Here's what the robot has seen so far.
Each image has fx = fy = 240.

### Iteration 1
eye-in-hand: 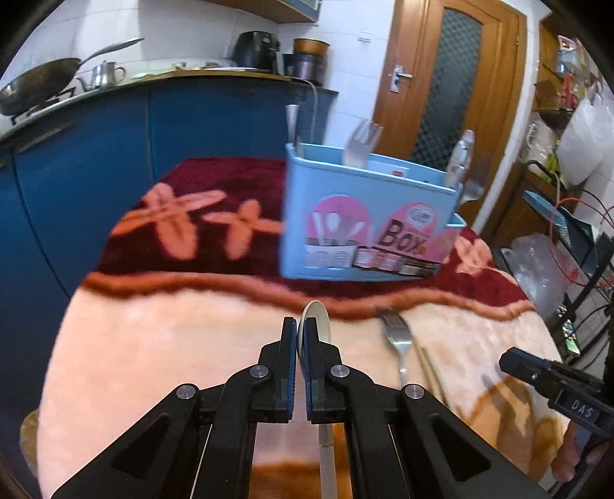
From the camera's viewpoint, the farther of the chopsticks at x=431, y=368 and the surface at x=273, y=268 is the surface at x=273, y=268.
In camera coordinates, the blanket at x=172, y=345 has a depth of 0.14 m.
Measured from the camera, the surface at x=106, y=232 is 0.47 m away.
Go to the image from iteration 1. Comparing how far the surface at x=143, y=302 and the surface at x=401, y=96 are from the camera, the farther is the surface at x=401, y=96.

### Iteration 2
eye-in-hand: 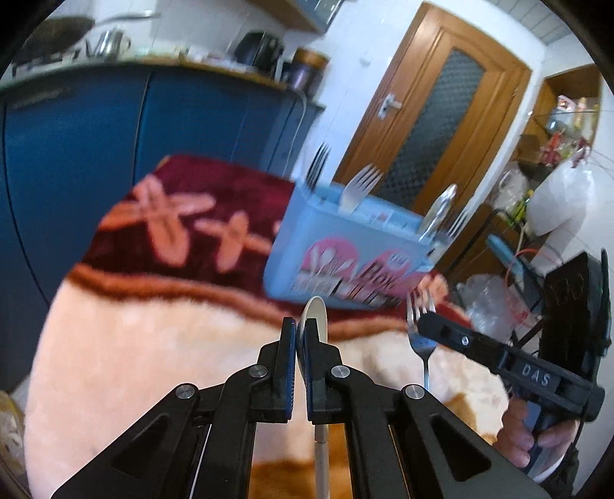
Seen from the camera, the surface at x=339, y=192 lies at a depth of 0.24 m.
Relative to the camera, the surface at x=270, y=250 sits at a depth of 0.28 m.
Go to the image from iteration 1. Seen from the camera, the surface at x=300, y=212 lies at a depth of 0.18 m.

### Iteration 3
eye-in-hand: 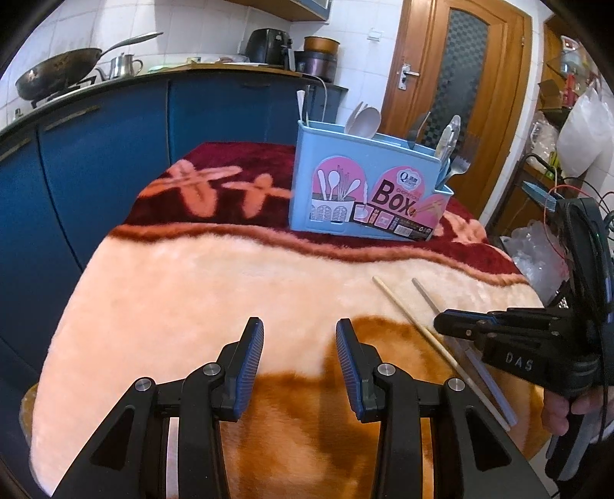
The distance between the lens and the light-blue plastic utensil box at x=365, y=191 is 0.22 m.

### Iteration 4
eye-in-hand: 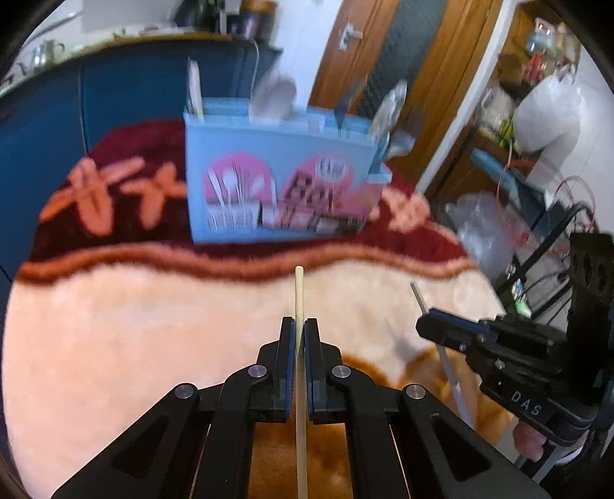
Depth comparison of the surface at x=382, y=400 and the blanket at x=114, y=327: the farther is the blanket at x=114, y=327.
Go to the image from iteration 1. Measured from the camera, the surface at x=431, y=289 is 0.23 m away.

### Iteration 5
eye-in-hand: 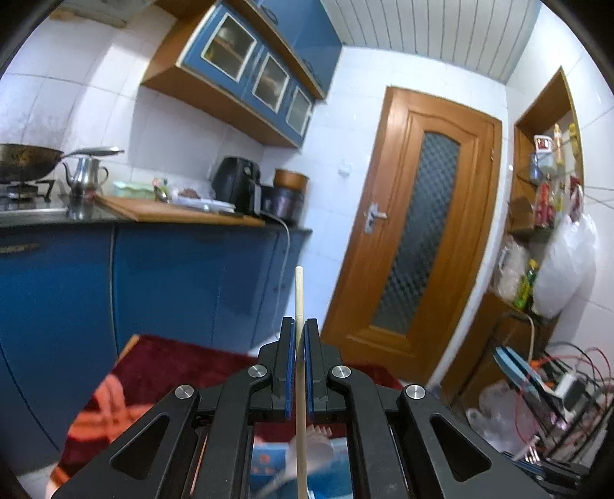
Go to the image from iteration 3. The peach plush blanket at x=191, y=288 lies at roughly 0.17 m from the camera.
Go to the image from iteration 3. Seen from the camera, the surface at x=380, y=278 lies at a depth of 0.21 m.
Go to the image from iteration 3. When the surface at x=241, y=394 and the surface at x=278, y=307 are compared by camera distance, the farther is the surface at x=278, y=307.
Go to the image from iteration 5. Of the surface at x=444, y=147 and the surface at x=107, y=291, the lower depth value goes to the surface at x=107, y=291.
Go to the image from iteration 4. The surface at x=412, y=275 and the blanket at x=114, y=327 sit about 0.27 m from each other.
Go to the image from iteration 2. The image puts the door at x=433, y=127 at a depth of 1.10 m.
